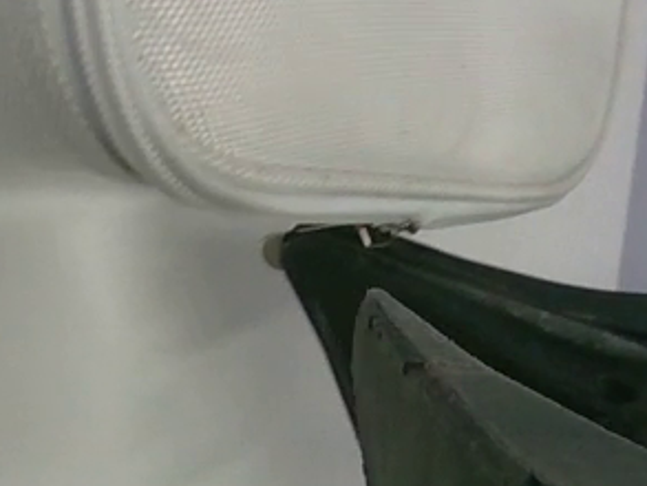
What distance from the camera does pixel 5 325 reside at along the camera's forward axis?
0.795 ft

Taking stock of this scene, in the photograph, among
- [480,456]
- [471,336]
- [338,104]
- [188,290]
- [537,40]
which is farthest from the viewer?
[188,290]

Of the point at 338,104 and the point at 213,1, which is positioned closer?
the point at 213,1

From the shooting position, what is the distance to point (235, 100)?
16.8 centimetres

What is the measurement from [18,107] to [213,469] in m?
0.208

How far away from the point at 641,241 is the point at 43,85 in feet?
2.258

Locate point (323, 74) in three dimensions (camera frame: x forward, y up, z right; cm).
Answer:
(18.9, 3.3, -0.1)

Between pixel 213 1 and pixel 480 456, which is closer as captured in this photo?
pixel 480 456

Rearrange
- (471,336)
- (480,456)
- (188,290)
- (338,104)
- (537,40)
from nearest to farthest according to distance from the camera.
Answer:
(480,456)
(338,104)
(471,336)
(537,40)
(188,290)

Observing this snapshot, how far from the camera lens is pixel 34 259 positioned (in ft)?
0.807

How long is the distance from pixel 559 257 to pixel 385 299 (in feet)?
1.641

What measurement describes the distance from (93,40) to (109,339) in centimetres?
15.1

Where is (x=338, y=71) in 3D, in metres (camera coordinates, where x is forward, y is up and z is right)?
(0.193, 0.034, 0.003)

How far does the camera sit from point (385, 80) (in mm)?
208

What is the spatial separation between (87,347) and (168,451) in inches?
2.36

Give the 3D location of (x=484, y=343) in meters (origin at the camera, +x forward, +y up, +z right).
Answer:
(0.233, -0.023, 0.037)

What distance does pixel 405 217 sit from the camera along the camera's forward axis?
23.4 centimetres

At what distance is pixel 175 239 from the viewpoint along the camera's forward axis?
0.969ft

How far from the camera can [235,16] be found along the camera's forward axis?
164 millimetres

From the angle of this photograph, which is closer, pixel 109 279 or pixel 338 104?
pixel 338 104

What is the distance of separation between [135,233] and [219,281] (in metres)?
0.048

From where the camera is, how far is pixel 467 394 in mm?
101

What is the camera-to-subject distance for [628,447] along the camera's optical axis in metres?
0.090
